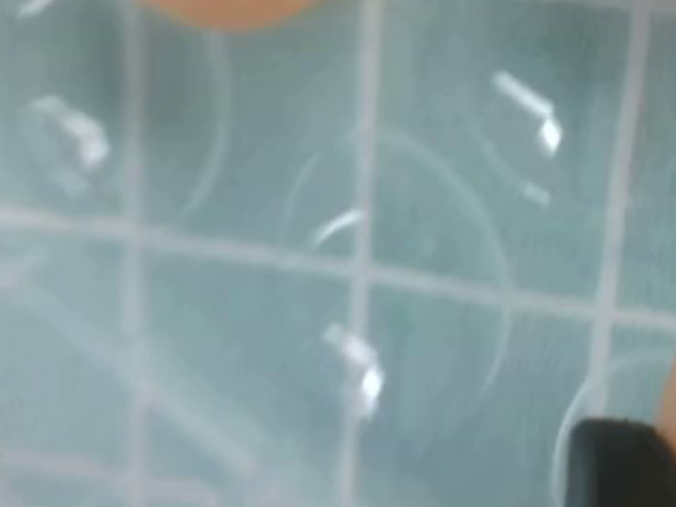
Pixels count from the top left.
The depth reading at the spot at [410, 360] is twenty-two centimetres.
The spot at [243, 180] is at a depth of twenty-two centimetres.
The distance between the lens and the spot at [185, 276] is twenty-three centimetres.
